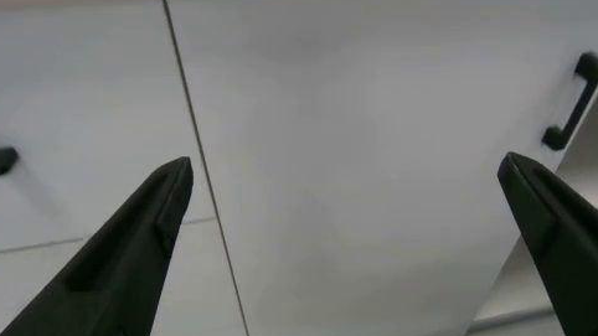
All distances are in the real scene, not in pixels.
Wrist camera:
Measure pixel (57,10) to pixel (458,109), straight line. No need to be exact. Spell it out.
Answer:
three hundred twenty-one millimetres
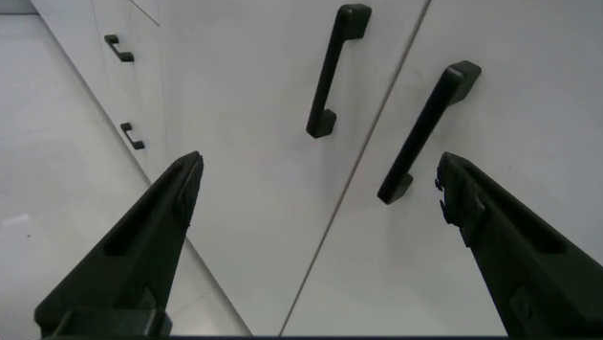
Measure pixel (527,36) to pixel (291,106), straight line. No need to be exact. Spell it out.
Answer:
one hundred seventy-seven millimetres
